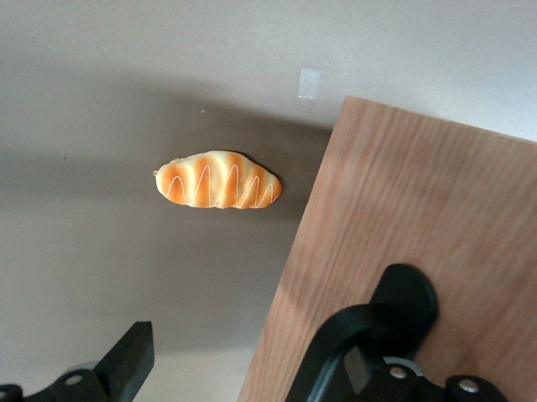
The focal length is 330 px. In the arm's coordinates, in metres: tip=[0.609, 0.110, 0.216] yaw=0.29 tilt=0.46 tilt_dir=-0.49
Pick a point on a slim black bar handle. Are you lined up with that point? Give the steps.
Slim black bar handle: pixel (403, 297)
Going straight down, the gripper lands at: (193, 176)
Error right in the image ≈ 0.056 m
Error up in the image ≈ 0.026 m (as if seen from straight overhead; perspective puts the point's pixel below the landing spot)
Image right, in the arm's axes = (cos(yaw), sin(yaw)) = (cos(0.29), sin(0.29)) = (0.958, 0.286)
Image up, in the arm's axes = (-sin(yaw), cos(yaw)) = (-0.286, 0.958)
Move = error right · image right + error up · image up = 0.056 · (0.958, 0.286) + 0.026 · (-0.286, 0.958) = (0.046, 0.041) m
Goal = tip + move = (0.609, 0.110) + (0.046, 0.041) = (0.655, 0.151) m
Length of the move = √(0.046² + 0.041²) = 0.062 m
Lined up (within 0.02 m)? 0.062 ≥ 0.02, so no
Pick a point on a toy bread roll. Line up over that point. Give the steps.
Toy bread roll: pixel (218, 180)
Going straight down, the gripper lands at: (193, 176)
Error right in the image ≈ 0.024 m
Error up in the image ≈ -0.007 m
Image right, in the arm's axes = (cos(yaw), sin(yaw)) = (cos(0.29), sin(0.29)) = (0.958, 0.286)
Image up, in the arm's axes = (-sin(yaw), cos(yaw)) = (-0.286, 0.958)
Move = error right · image right + error up · image up = 0.024 · (0.958, 0.286) + (-0.007) · (-0.286, 0.958) = (0.025, 0.000) m
Goal = tip + move = (0.609, 0.110) + (0.025, 0.000) = (0.634, 0.110) m
Length of the move = √(0.025² + 0.000²) = 0.025 m
Lined up to begin with (within 0.02 m)? 0.025 ≥ 0.02, so no
